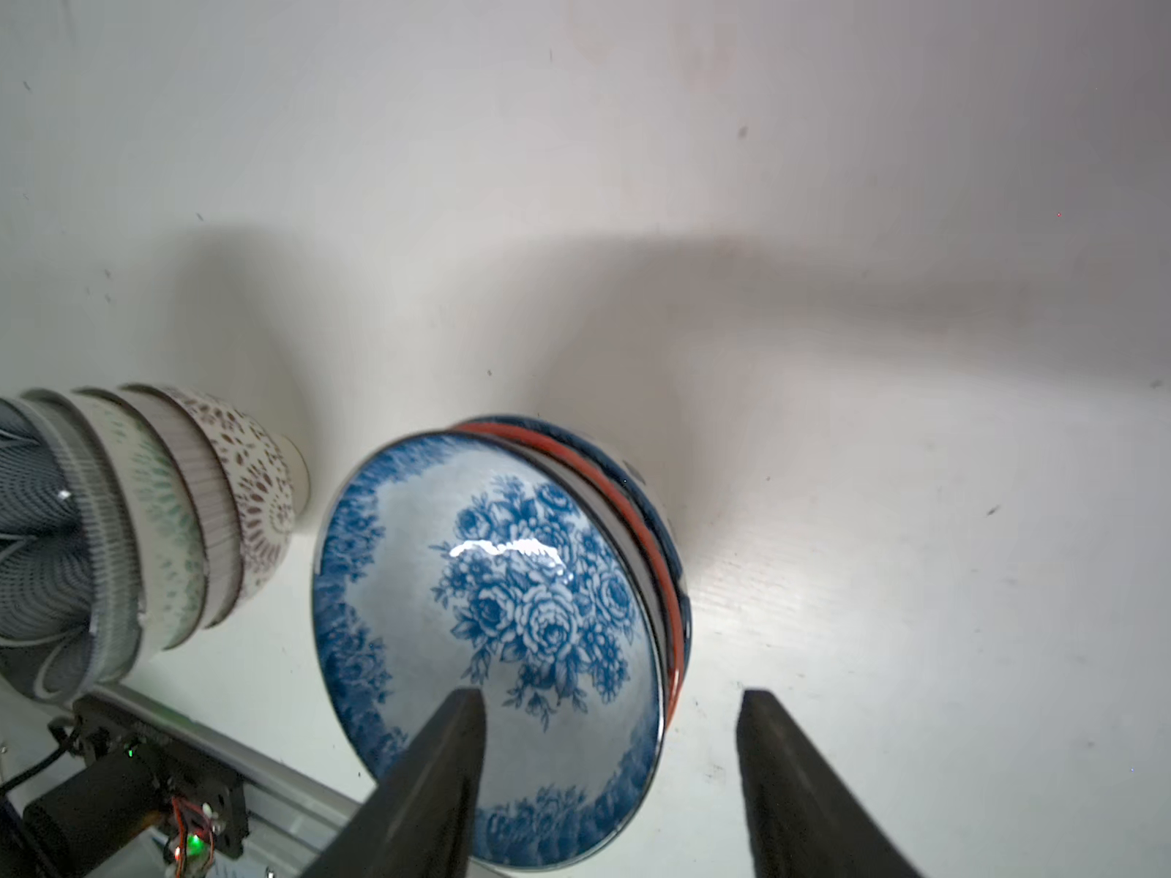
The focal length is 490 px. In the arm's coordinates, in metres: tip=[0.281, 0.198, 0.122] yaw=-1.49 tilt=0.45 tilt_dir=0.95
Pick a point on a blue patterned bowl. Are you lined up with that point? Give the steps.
Blue patterned bowl: pixel (472, 577)
Going straight down, the gripper lands at: (646, 628)
Offset right in the picture ≈ -0.073 m
Offset up in the picture ≈ -0.012 m, ignoring height (the point only appears above the landing spot because of the viewpoint)
Picture right, in the arm's axes = (cos(yaw), sin(yaw)) = (cos(-1.49), sin(-1.49)) = (0.081, -0.997)
Picture up, in the arm's axes = (-sin(yaw), cos(yaw)) = (0.997, 0.081)
Move = offset right * picture right + offset up * picture up = -0.073 * (0.081, -0.997) + (-0.012) * (0.997, 0.081) = (-0.018, 0.072) m
New position = tip + move = (0.281, 0.198) + (-0.018, 0.072) = (0.263, 0.270) m
Distance to move = sqrt((-0.018)^2 + 0.072^2) = 0.074 m
Lined up (within 0.02 m)? 0.074 >= 0.02, so no
